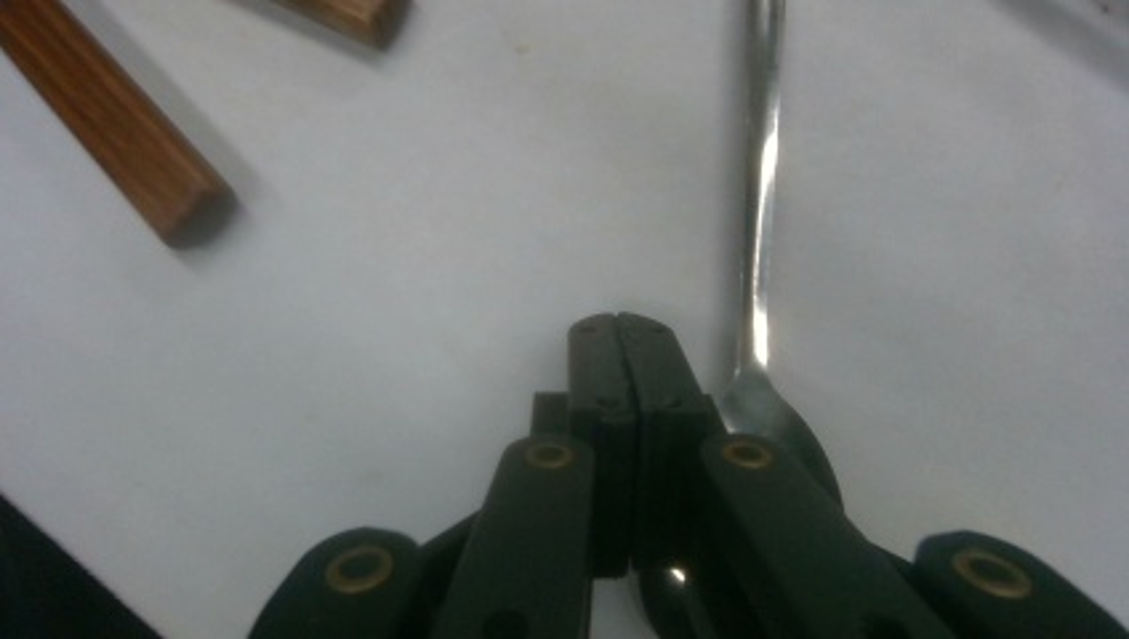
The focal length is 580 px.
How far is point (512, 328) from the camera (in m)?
0.12
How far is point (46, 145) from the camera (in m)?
0.12
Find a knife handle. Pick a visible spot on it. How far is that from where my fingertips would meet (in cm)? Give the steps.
Where the fingertips would meet: at (609, 353), depth ≈ 11.2 cm
Knife handle: at (163, 174), depth ≈ 10.7 cm
Forward = object depth − fingertip depth = 10.7 − 11.2 = -0.5 cm
Right of the fingertips ≈ -8.3 cm
Down from the fingertips ≈ -3.4 cm
Straight-line distance = √(forward² + right² + down²) = √((-0.5)² + (-8.3)² + (-3.4)²) = 9.0 cm
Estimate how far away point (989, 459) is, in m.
0.11
